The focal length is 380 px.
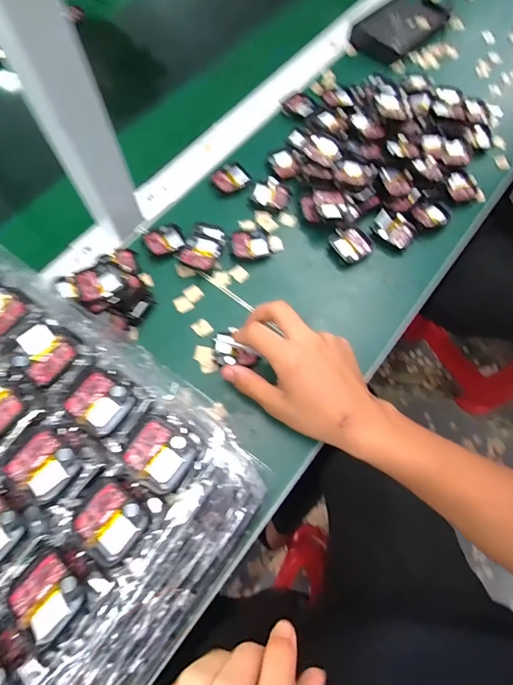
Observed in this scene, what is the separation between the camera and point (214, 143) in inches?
19.30

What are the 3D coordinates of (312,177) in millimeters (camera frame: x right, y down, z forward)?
(64, -190, 431)

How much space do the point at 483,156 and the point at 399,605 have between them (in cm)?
57.1

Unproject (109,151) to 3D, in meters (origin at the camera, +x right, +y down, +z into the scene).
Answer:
(-0.133, -0.173, 0.336)

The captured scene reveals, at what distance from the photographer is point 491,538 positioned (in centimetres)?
32.1

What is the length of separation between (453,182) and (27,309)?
478mm

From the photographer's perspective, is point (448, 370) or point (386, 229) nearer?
point (386, 229)

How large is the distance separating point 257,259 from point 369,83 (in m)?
0.299

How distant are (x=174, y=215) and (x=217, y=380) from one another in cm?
20.8

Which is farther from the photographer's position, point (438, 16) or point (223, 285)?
point (438, 16)

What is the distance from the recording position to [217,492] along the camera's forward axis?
0.820 ft

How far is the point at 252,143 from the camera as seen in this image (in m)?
0.478

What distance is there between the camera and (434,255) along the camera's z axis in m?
0.428

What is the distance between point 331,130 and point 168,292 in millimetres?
279

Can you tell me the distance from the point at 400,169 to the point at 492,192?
0.131m

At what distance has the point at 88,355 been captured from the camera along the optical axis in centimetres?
27.0

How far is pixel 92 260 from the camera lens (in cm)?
40.7

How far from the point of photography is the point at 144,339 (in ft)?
1.254

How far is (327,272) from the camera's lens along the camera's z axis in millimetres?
421

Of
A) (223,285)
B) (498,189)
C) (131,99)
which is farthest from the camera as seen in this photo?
(131,99)

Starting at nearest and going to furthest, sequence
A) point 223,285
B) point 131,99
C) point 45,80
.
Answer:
1. point 45,80
2. point 223,285
3. point 131,99

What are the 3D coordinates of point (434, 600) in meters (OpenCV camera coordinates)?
(0.203, 0.293, 0.437)

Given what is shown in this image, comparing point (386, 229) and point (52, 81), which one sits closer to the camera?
point (52, 81)
